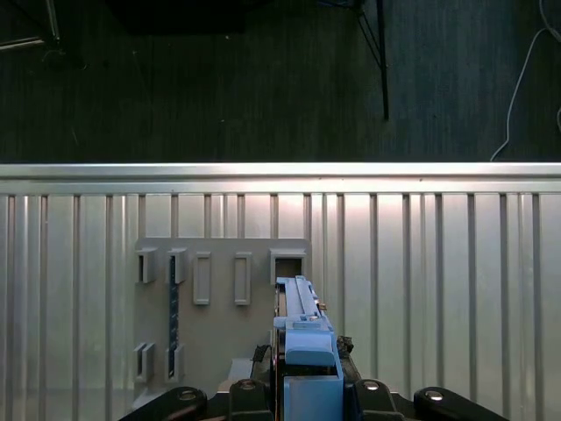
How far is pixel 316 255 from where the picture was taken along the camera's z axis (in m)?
0.415

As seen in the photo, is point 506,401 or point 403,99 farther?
point 403,99

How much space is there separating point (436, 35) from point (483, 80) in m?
0.238

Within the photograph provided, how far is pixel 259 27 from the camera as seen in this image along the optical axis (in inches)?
49.19

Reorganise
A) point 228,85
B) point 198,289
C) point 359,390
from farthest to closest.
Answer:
point 228,85, point 198,289, point 359,390

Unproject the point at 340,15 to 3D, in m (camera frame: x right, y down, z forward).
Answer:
(0.219, -0.727, 1.255)

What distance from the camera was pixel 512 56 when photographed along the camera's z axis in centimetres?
127.4

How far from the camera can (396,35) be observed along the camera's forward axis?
1.264 m

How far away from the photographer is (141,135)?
1237mm

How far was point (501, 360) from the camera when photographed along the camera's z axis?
0.413 metres

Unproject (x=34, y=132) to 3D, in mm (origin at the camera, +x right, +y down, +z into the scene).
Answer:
(-887, -294, 1236)

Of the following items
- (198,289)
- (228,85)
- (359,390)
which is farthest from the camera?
(228,85)

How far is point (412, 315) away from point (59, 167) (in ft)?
1.509

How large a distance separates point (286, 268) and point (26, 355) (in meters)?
0.327

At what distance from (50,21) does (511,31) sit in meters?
1.616

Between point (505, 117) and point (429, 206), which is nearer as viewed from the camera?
point (429, 206)

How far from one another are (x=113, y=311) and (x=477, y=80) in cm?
140.1

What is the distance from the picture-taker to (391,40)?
4.142ft

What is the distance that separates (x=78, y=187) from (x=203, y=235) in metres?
0.162

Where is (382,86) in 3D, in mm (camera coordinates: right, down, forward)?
(346, -434, 1169)

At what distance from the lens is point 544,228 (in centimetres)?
41.6

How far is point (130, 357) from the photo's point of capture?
1.341 ft

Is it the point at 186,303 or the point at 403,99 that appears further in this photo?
the point at 403,99
